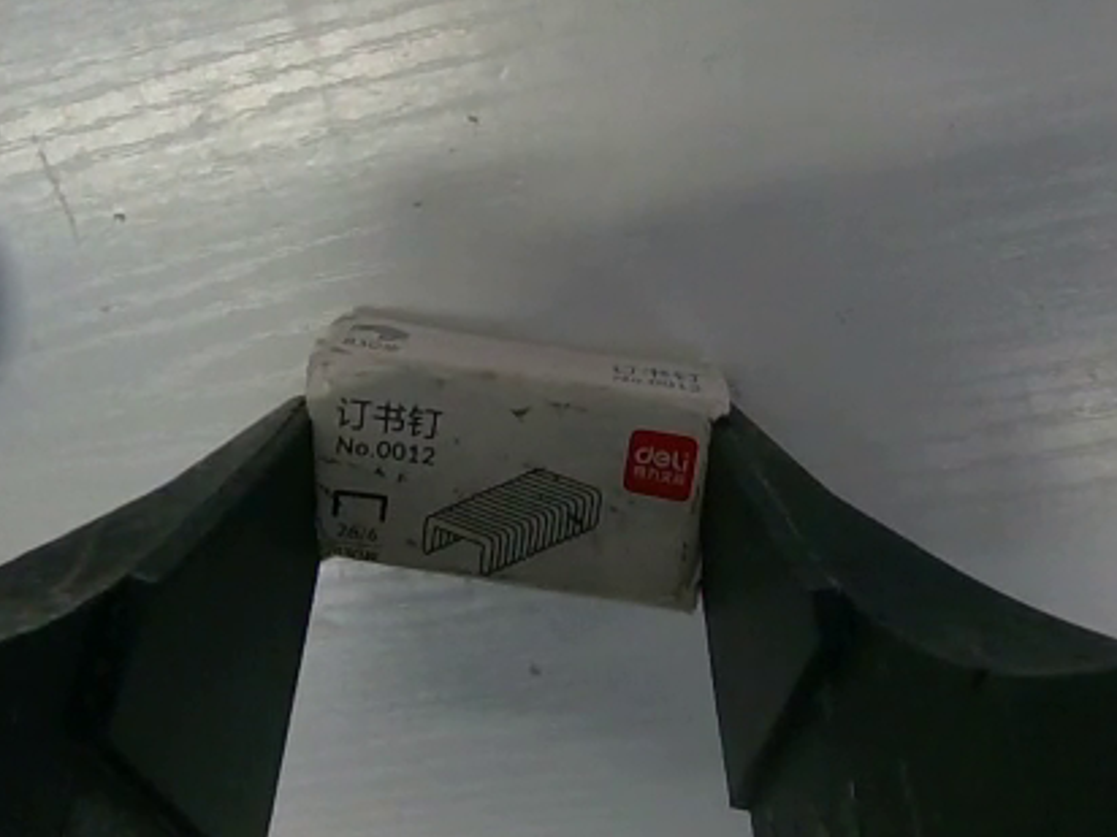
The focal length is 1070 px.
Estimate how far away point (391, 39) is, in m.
0.14
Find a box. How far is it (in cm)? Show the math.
Location: (475, 456)
Opposite edges: (313, 426), (700, 491)
Apparent size = √((700 − 313)² + (491 − 426)²) = 392 px
True size ≈ 4.9 cm
Distance from the camera = focal length × true size / apparent size = 1070 × 4.9 / 392 = 13.4 cm
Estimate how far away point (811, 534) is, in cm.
9.5
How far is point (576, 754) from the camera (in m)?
0.16
